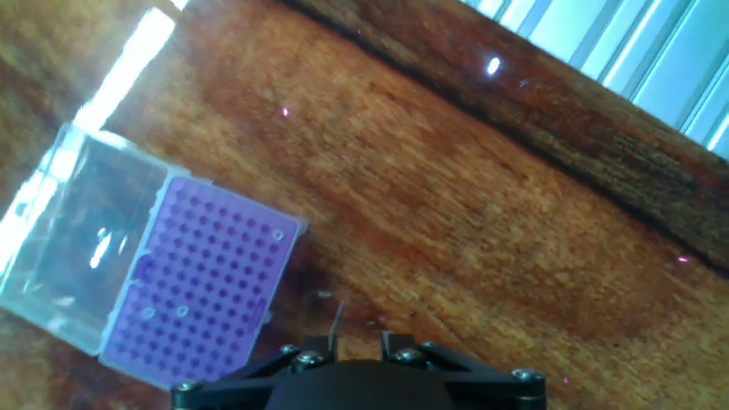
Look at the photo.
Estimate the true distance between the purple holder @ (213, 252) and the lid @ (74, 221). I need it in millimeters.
120 mm
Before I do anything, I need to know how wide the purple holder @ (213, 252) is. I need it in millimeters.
81 mm
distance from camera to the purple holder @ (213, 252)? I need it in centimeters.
30.4 cm
